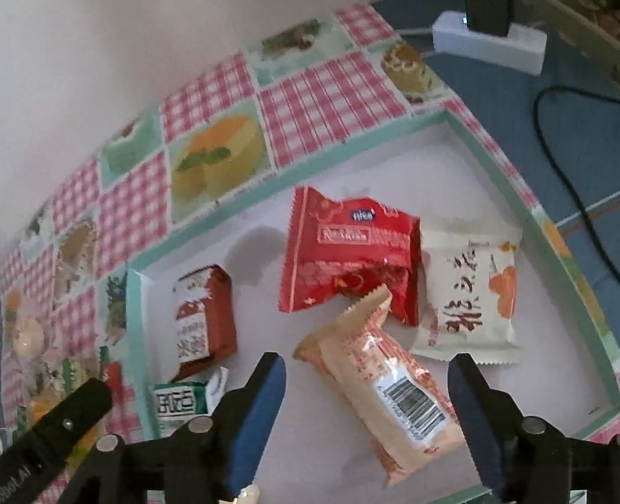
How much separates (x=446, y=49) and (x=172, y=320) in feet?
1.192

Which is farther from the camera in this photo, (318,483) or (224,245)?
(224,245)

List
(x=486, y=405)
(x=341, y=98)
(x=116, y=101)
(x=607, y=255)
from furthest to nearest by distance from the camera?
1. (x=116, y=101)
2. (x=341, y=98)
3. (x=607, y=255)
4. (x=486, y=405)

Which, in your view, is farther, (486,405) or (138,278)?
(138,278)

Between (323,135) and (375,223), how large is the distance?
0.135m

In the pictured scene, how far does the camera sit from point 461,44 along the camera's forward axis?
265mm

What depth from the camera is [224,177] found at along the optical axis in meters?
0.308

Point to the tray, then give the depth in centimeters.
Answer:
(561, 268), 14.8 centimeters

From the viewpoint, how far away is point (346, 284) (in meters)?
0.185

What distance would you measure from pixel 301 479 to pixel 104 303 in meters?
0.266

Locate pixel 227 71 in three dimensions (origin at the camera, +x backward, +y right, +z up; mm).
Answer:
(-367, -109, 220)

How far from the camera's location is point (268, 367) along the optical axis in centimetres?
10.2

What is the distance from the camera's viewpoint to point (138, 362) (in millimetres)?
231

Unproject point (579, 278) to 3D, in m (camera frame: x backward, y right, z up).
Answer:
(-0.163, 0.169, -0.015)

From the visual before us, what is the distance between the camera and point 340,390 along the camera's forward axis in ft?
0.520

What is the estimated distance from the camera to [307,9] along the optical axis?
0.367 meters

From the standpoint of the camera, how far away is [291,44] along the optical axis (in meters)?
0.350

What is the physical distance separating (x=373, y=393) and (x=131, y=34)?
18.83 inches
